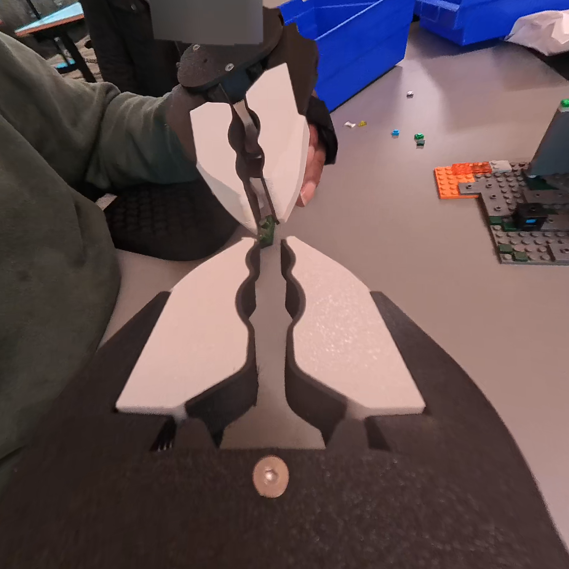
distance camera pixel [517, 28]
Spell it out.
Four hundred thirty-six millimetres.

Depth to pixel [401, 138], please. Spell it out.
Three hundred seventy millimetres.

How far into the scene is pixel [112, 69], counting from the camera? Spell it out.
One thousand twenty-seven millimetres.

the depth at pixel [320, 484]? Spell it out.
Fifty-one millimetres.

